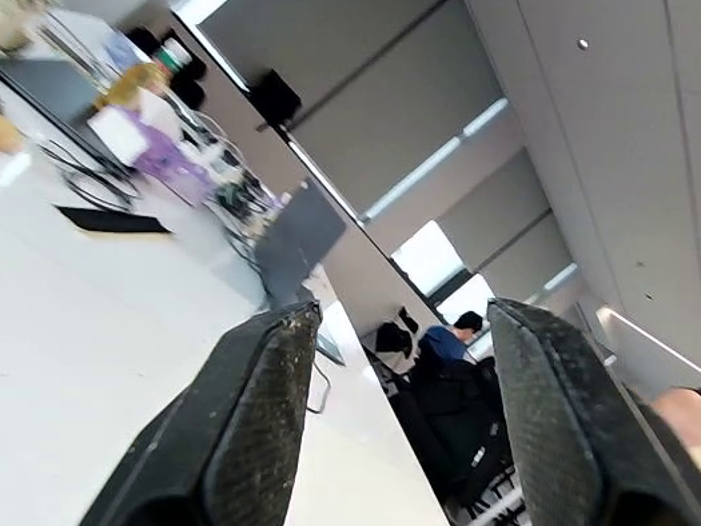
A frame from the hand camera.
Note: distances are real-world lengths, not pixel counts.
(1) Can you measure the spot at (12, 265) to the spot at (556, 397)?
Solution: 46.4 cm
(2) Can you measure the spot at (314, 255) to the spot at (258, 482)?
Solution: 74.9 cm
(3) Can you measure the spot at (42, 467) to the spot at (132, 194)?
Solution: 52.4 cm
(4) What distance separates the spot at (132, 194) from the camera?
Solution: 71.2 cm
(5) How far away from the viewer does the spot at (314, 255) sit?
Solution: 81.1 cm
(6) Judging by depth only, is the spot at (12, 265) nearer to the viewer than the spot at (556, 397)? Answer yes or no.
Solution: No
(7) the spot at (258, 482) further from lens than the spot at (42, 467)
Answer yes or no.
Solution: No
